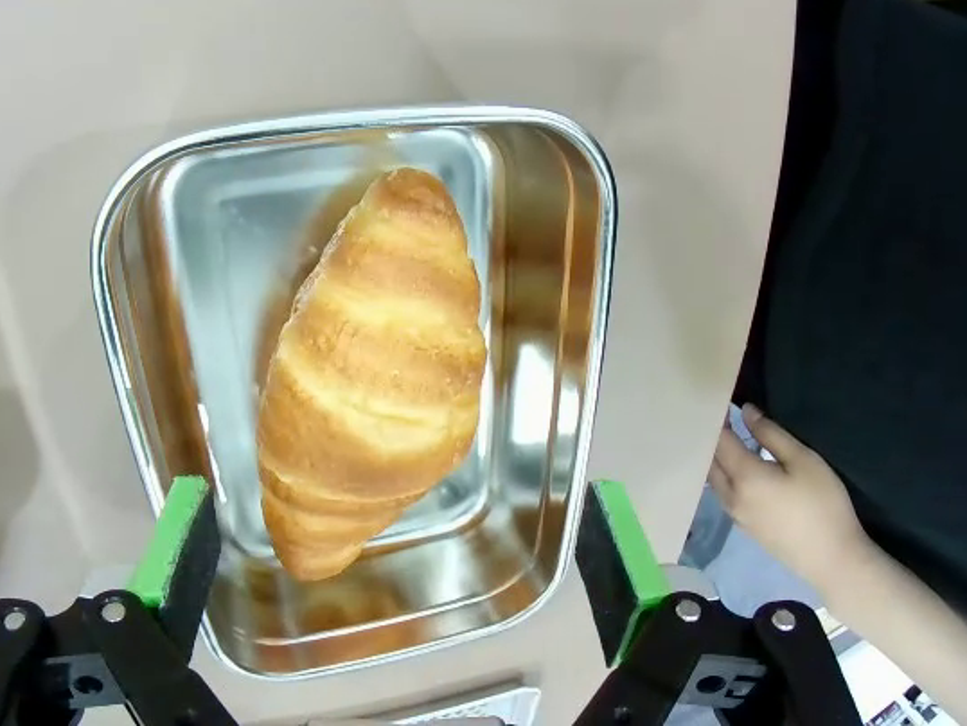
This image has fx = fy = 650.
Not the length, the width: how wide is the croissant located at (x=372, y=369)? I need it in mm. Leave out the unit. 61
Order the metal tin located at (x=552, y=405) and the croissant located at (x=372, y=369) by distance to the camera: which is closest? croissant
